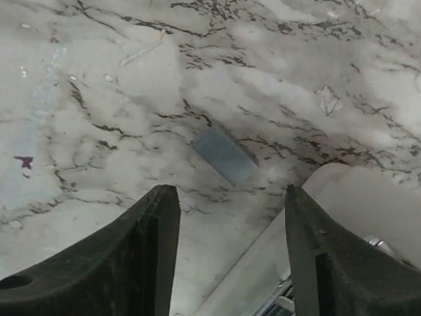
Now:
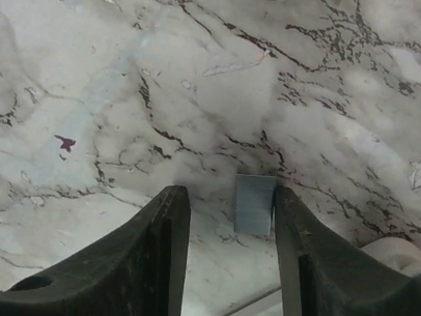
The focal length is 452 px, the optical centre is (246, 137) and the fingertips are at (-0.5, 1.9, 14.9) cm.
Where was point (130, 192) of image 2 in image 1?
[92, 191]
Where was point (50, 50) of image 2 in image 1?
out of view
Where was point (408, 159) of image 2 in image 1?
[311, 89]
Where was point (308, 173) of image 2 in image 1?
[235, 127]
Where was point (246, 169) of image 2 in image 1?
[183, 138]
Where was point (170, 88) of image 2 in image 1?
[97, 85]
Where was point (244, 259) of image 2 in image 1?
[210, 226]
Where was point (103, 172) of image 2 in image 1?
[64, 179]
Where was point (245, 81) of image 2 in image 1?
[154, 61]
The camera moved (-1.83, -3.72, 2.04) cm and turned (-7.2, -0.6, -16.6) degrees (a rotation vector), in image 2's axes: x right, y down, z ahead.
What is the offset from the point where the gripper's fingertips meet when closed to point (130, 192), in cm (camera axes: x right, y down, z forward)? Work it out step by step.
In image 1: (92, 191)
Lens distortion: small
Without the rotation = (92, 191) rotated by (7.2, 0.6, 16.6) degrees = (97, 89)
Shift in y = 89 - 192 = -103 px
Pixels from centre = 89 - 137 = -48 px
Depth = (focal length * move down - pixels from centre * move ahead) / shift = (452 * (-3.72) - (-48) * 2.04) / (-103) = (-1681.44 - (-97.92)) / (-103) = -1583.52 / (-103) = 15.4 cm
Right of the camera = (x - centre x) * depth / focal length = (130 - 246) * 15.4 / 452 = -4.0 cm
Down from the camera = (y - centre y) * depth / focal length = (192 - 137) * 15.4 / 452 = 1.9 cm
From the fingertips = (right, down, depth) - fingertips = (-4.0, 1.9, 15.4) - (-0.5, 1.9, 14.9) = (-3.5, 0.0, 0.5) cm
Would closing now pinch that exact spot? maybe
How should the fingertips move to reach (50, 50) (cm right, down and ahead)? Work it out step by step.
In image 1: out of view, so can't triangulate
Depth by eye ~ 12.9 cm
Right of the camera = (x - centre x) * depth / focal length = (50 - 246) * 12.9 / 452 = -5.6 cm
Down from the camera = (y - centre y) * depth / focal length = (50 - 137) * 12.9 / 452 = -2.5 cm
From the fingertips = (right, down, depth) - fingertips = (-5.6, -2.5, 12.9) - (-0.5, 1.9, 14.9) = (-5.1, -4.4, -2.0) cm
Would closing now pinch that exact spot? no
